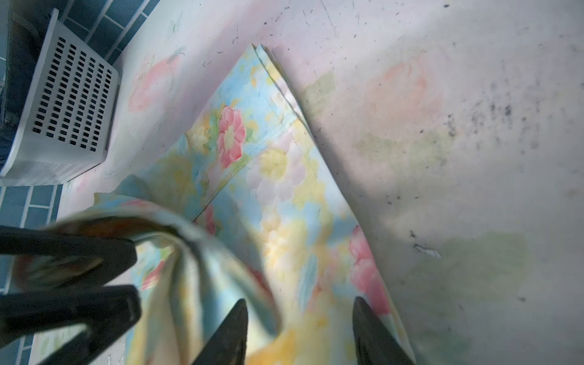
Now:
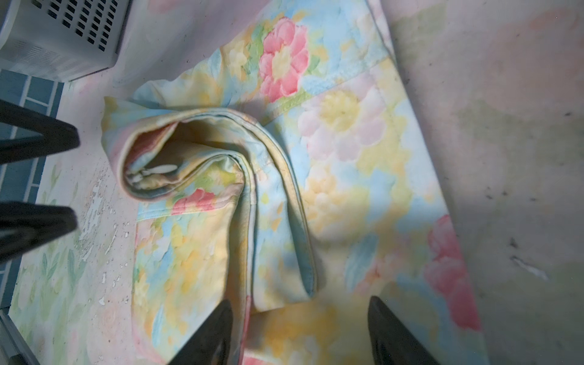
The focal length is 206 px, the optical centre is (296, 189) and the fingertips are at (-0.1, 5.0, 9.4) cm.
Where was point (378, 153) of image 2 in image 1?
[305, 189]
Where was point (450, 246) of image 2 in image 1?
[364, 250]
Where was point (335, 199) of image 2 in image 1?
[282, 233]
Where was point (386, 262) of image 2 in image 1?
[324, 276]
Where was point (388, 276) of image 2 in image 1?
[327, 288]
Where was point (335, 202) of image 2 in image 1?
[283, 235]
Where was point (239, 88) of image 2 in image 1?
[204, 161]
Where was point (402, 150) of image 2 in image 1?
[320, 183]
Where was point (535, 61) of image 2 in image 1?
[394, 100]
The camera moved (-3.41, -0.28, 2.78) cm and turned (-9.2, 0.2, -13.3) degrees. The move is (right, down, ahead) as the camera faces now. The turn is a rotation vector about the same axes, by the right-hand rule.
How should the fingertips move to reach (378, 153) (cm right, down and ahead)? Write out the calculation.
Same point in image 1: (305, 189)
Lens distortion: small
With the camera's turn undone = (305, 189) rotated by (9.2, -0.2, 13.3) degrees = (308, 158)
Parallax in x = 308 - 378 = -70 px
Pixels from centre = 308 - 296 = 12 px
Depth = (focal length * move right - pixels from centre * move ahead) / parallax = (206 * (-3.41) - 12 * 2.78) / (-70) = (-702.46 - 33.36) / (-70) = -735.82 / (-70) = 10.5 cm
Right of the camera = (x - centre x) * depth / focal length = (378 - 296) * 10.5 / 206 = 4.2 cm
Down from the camera = (y - centre y) * depth / focal length = (153 - 189) * 10.5 / 206 = -1.8 cm
From the fingertips = (right, down, depth) - fingertips = (4.2, -1.8, 10.5) - (-0.1, 5.0, 9.4) = (4.3, -6.8, 1.1) cm
Would closing now pinch that exact spot? no
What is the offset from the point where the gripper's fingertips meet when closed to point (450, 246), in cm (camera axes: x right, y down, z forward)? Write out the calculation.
Same point in image 1: (364, 250)
Lens distortion: small
With the camera's turn undone = (364, 250) rotated by (9.2, -0.2, 13.3) degrees = (349, 229)
Parallax in x = 349 - 450 = -101 px
Pixels from centre = 349 - 296 = 53 px
Depth = (focal length * move right - pixels from centre * move ahead) / parallax = (206 * (-3.41) - 53 * 2.78) / (-101) = (-702.46 - 147.34) / (-101) = -849.8 / (-101) = 8.4 cm
Right of the camera ~ 6.3 cm
Down from the camera ~ 2.1 cm
From the fingertips = (right, down, depth) - fingertips = (6.3, 2.1, 8.4) - (-0.1, 5.0, 9.4) = (6.4, -2.9, -1.0) cm
Would closing now pinch that exact spot? no
